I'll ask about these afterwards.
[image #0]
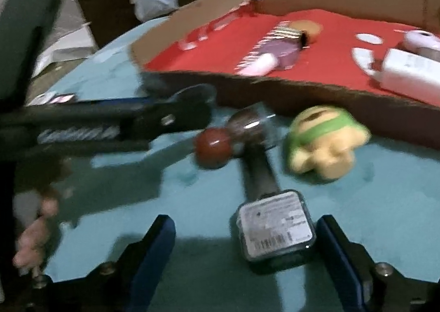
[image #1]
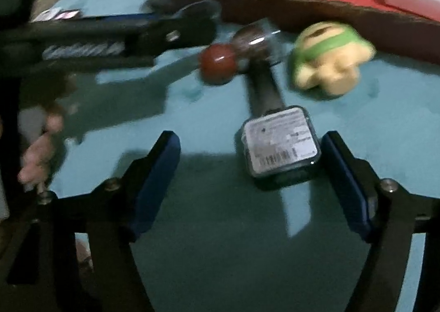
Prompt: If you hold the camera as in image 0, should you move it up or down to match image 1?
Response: down

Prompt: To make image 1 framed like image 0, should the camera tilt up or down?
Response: up

